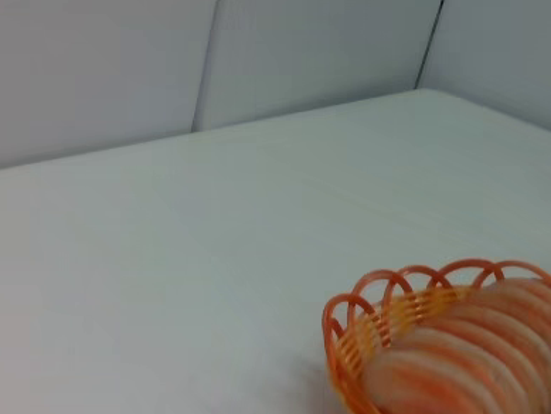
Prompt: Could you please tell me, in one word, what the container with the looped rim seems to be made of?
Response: Plastic

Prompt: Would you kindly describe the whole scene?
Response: A mostly empty white surface fills much of the view, with plain pale panels standing behind it. In the lower right corner, partly cut off by the edge of the photo, a woven-looking orange and yellow basket holds what looks like a ridged loaf of bread.

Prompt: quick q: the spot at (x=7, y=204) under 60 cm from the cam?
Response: Yes

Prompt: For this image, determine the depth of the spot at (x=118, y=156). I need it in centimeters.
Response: 55

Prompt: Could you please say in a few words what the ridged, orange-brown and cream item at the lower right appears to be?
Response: A loaf of bread

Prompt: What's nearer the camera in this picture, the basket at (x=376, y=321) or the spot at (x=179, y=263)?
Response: basket at (x=376, y=321)

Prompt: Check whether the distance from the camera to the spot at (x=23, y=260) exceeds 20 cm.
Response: Yes

